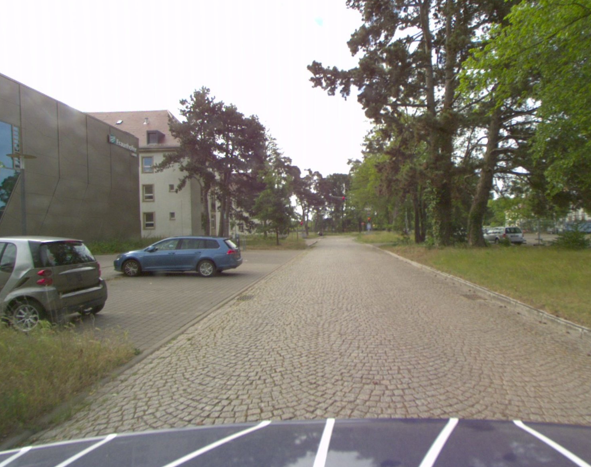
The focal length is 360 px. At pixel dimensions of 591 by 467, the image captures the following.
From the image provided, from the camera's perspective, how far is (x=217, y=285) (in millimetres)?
12314

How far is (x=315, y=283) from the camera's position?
11.5 meters

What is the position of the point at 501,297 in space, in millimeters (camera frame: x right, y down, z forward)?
(4627, 1418, 7694)

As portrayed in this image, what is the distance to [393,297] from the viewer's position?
29.0 feet

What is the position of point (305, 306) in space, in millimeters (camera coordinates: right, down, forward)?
(264, 1643, 8216)

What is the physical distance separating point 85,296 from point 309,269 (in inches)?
390

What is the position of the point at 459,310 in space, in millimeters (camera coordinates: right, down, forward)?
(3417, 1587, 7209)

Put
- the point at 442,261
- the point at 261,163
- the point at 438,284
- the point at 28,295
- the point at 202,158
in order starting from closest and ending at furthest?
the point at 28,295
the point at 438,284
the point at 442,261
the point at 202,158
the point at 261,163

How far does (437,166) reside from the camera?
16157 mm

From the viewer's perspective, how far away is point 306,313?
744 cm

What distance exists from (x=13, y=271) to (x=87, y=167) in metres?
24.3

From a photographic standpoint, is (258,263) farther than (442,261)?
Yes

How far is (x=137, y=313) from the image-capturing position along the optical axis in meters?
8.46

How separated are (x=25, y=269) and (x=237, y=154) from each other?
45.8m

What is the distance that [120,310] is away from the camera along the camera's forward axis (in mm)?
8701

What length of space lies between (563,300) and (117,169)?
32.0 meters

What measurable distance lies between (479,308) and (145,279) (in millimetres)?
11275

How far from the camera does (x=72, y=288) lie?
6.72 metres

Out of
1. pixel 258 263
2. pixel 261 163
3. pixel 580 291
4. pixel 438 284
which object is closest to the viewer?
pixel 580 291

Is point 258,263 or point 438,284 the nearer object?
point 438,284

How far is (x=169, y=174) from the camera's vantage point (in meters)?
46.6

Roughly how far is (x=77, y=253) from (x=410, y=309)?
21.2 ft

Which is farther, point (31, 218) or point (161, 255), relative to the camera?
point (31, 218)
